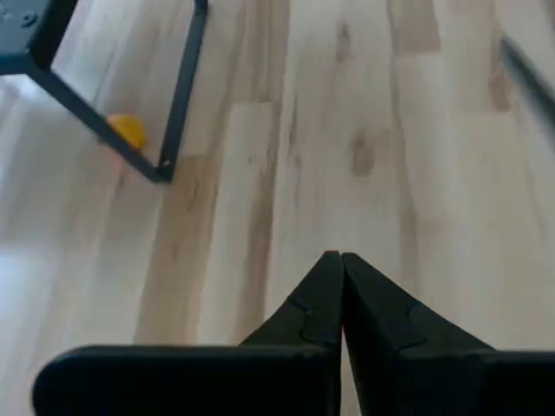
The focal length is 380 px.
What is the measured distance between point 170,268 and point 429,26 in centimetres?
29.6

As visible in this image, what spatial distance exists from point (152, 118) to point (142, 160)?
0.085m

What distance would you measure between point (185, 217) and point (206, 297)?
6.5 cm

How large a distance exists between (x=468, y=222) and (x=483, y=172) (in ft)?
0.133

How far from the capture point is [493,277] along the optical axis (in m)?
0.221

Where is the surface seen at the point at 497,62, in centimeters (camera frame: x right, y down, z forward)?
(17.7, -11.7, 28.8)

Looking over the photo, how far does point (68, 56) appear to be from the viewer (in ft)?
1.309

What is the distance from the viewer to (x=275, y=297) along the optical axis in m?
0.246

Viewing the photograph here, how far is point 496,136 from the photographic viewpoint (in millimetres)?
261

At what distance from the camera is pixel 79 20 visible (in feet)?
1.387

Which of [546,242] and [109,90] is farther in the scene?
[109,90]

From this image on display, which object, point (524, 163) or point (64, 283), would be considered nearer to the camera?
point (524, 163)

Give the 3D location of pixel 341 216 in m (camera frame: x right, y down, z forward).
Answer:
(0.045, 0.006, 0.260)

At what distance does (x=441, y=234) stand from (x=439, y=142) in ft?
0.238

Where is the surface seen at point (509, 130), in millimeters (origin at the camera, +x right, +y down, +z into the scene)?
(170, -57, 261)

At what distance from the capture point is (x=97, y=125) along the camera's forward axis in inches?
9.06

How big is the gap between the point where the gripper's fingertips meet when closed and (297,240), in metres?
0.151

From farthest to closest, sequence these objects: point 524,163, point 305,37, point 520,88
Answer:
point 305,37 > point 520,88 > point 524,163

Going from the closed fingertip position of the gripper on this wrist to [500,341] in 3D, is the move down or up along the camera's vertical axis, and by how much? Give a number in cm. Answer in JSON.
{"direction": "down", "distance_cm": 5.7}

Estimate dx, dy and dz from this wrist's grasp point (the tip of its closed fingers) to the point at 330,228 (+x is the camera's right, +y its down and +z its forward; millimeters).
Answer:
(18, -6, 150)

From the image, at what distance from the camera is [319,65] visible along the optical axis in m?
0.325

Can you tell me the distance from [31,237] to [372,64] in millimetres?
311

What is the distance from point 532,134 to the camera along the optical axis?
25.5cm

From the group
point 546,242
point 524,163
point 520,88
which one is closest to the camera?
point 546,242

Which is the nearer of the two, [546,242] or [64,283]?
[546,242]

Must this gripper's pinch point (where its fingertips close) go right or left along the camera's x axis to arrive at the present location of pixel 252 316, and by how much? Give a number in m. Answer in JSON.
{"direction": "left", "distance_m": 0.034}

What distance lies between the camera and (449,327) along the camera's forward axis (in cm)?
6.2
